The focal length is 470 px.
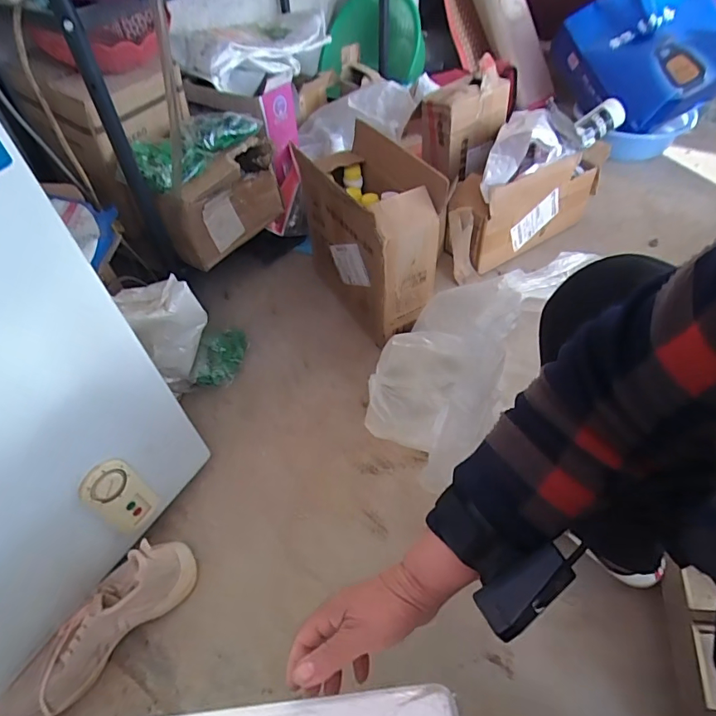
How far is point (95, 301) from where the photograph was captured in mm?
461

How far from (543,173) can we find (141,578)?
0.892 m

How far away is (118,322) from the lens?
1.634 feet

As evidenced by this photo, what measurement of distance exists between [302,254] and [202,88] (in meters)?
0.385

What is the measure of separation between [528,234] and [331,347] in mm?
468

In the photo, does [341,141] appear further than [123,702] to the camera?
Yes

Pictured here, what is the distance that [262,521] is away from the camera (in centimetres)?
67.4

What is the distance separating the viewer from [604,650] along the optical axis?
555 mm

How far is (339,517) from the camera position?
0.675 m

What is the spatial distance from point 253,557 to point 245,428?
0.686ft

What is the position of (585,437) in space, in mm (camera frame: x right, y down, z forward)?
(151, 52, 314)

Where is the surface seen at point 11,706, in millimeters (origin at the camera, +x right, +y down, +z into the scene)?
(-395, 397, 539)

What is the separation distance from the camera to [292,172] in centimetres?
104.9

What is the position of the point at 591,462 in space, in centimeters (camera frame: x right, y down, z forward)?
(15.9, 7.2, 32.3)

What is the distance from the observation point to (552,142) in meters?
0.859

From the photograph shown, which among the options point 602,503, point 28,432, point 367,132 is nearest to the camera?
point 602,503

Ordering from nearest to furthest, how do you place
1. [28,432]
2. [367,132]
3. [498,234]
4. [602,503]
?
1. [602,503]
2. [28,432]
3. [367,132]
4. [498,234]

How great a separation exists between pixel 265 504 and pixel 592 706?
461 mm

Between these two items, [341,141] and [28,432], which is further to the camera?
[341,141]

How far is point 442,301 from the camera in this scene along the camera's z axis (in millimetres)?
680

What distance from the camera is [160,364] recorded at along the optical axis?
29.58 inches

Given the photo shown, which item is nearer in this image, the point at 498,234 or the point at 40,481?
the point at 40,481

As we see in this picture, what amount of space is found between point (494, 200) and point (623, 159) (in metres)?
0.564
